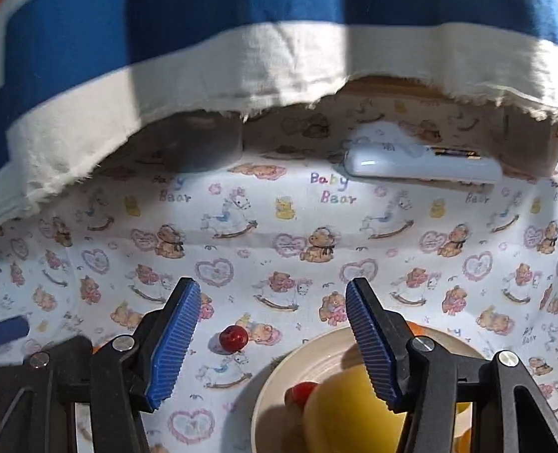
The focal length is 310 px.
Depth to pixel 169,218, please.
approx. 24.7cm
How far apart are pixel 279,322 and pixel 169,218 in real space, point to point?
approx. 14.0cm
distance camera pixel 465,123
approx. 31.1cm
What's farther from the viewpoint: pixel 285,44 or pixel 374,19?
pixel 374,19
